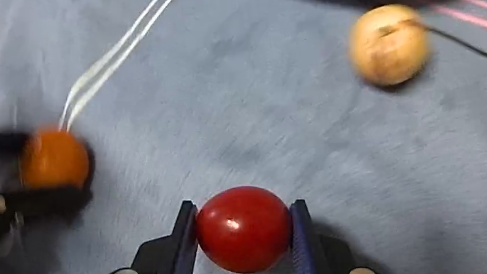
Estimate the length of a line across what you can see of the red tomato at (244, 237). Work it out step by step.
Real size ~ 2.9 cm
Edge pixels: (244, 186), (244, 273)
Size in pixels = 273 - 186 = 87 px
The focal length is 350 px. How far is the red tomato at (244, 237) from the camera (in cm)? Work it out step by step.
Distance from the camera = focal length * real size / size in pixels = 350 * 2.9 / 87 = 11.7 cm
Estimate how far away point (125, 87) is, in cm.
21.8
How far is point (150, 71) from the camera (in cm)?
21.9
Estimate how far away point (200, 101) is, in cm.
19.8
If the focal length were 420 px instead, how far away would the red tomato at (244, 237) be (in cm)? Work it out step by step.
Distance from the camera = focal length * real size / size in pixels = 420 * 2.9 / 87 = 14.0 cm
